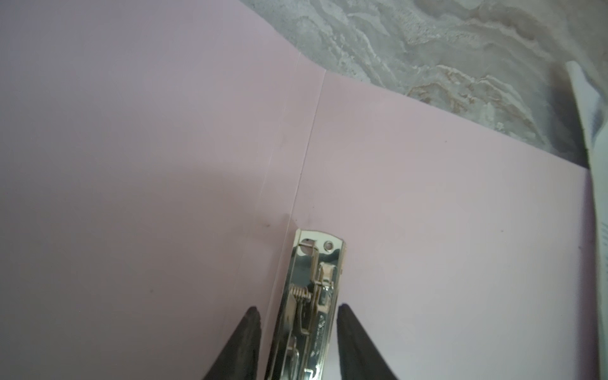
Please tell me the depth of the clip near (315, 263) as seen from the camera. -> approximately 121 millimetres
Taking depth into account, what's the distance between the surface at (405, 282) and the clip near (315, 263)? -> approximately 63 millimetres
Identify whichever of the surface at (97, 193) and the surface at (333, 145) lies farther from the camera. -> the surface at (333, 145)
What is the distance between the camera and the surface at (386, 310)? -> approximately 130 millimetres
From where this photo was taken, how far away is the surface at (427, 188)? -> approximately 154 millimetres
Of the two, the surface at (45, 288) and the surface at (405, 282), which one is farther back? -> the surface at (405, 282)
